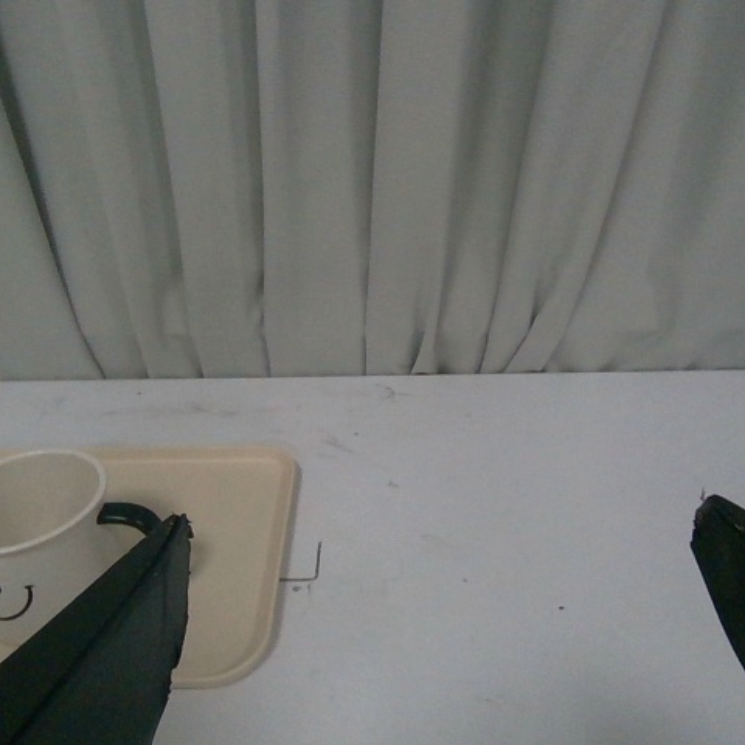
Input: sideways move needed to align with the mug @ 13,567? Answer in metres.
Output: 0.199 metres left
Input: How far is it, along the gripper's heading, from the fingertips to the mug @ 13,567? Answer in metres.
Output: 0.159 metres
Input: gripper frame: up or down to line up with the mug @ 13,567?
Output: down
